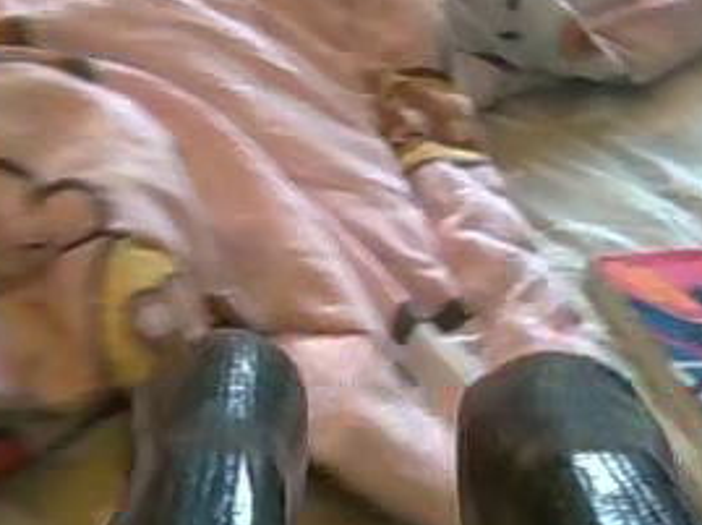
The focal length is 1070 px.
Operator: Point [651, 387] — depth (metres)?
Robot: I'd estimate 0.366 metres.
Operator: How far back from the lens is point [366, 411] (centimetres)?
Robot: About 30.6 centimetres from the camera.
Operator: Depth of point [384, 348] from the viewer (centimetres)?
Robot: Around 33.5 centimetres.
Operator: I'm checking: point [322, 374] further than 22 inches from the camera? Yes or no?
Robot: No.
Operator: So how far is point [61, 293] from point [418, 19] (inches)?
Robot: My estimate is 9.0 inches.
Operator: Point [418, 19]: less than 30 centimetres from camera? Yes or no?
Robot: No.
